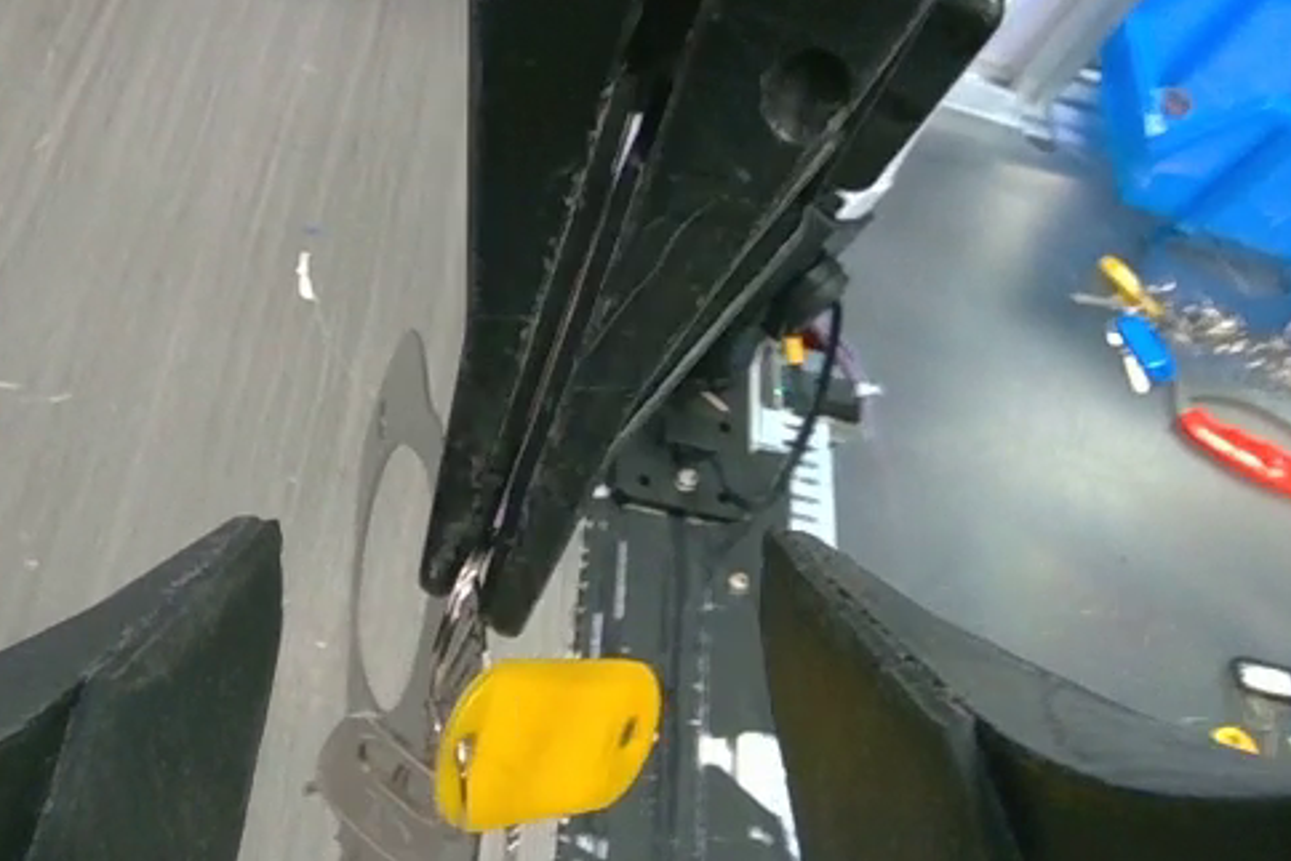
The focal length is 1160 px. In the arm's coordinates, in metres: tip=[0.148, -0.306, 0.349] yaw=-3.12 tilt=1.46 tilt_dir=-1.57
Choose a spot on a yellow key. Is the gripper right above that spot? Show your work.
Yellow key: pixel (556, 718)
Going straight down, the gripper lands at: (516, 542)
Offset right in the image ≈ 0.008 m
Offset up in the image ≈ -0.020 m
Image right, in the arm's axes = (cos(yaw), sin(yaw)) = (cos(-3.12), sin(-3.12)) = (-1.000, -0.022)
Image up, in the arm's axes = (-sin(yaw), cos(yaw)) = (0.022, -1.000)
Move = offset right × image right + offset up × image up = 0.008 × (-1.000, -0.022) + (-0.020) × (0.022, -1.000) = (-0.008, 0.020) m
Goal = tip + move = (0.148, -0.306) + (-0.008, 0.020) = (0.140, -0.286) m
Distance to move = √((-0.008)² + 0.020²) = 0.022 m
Lined up (within 0.02 m)? 0.022 ≥ 0.02, so no
